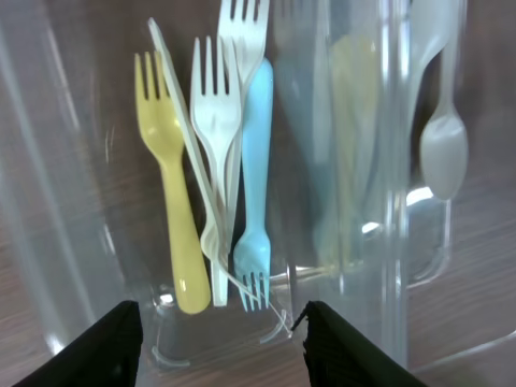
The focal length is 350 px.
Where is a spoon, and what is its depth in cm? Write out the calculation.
Position in the image: (444, 151)
Endpoints: (444, 49), (444, 199)
Apparent span = 199 - 49 = 150 px
Physical span ~ 10.1 cm
Depth = focal length * physical span / apparent span = 350 * 10.1 / 150 = 23.6 cm
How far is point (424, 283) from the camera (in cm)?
28.1
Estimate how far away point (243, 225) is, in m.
0.227
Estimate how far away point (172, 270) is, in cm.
22.9
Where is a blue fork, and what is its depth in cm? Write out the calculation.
Position in the image: (253, 247)
Endpoints: (251, 309), (254, 76)
Apparent span = sqrt((254 - 251)**2 + (309 - 76)**2) = 233 px
Physical span ~ 15.6 cm
Depth = focal length * physical span / apparent span = 350 * 15.6 / 233 = 23.4 cm
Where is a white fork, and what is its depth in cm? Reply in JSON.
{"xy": [215, 105], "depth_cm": 19.5}
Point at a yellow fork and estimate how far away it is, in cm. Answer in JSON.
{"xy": [157, 122], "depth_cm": 19.1}
